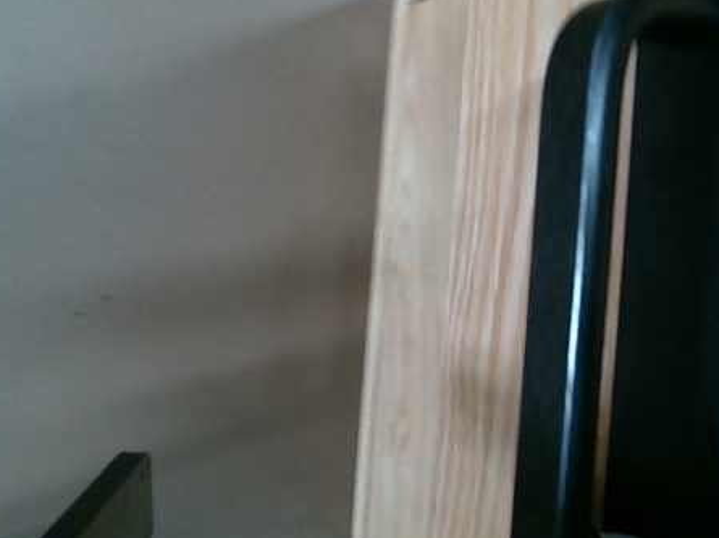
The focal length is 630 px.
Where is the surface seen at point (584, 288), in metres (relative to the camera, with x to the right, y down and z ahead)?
(0.035, 0.003, 0.097)

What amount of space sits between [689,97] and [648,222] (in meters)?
0.025

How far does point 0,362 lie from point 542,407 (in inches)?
10.85

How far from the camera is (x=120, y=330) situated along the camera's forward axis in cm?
31.6

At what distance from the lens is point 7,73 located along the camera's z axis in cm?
27.6

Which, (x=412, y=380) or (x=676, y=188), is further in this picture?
(x=412, y=380)

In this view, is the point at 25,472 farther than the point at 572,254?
Yes

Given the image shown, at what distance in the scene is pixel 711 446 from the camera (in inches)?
4.39

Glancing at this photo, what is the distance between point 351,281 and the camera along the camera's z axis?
36.6 cm

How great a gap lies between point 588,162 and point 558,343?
2.9 centimetres

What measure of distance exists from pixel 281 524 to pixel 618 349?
29.4 centimetres

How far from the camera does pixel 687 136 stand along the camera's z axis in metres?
0.115

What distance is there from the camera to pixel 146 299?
0.319 metres

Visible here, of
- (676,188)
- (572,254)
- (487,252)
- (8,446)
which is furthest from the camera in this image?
(8,446)

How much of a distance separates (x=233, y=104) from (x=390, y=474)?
0.711ft

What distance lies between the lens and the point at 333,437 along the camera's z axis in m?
0.379

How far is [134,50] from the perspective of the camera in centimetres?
29.6

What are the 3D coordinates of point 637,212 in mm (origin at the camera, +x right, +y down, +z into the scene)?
(57, -12, 125)

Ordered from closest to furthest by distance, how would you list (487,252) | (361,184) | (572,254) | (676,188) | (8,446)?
(572,254), (676,188), (487,252), (8,446), (361,184)

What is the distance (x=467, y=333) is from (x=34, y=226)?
0.215 meters

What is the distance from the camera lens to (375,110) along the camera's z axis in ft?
1.159

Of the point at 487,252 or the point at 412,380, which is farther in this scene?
the point at 412,380

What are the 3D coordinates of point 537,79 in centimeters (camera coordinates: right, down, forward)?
(4.5, -4.8, 15.6)
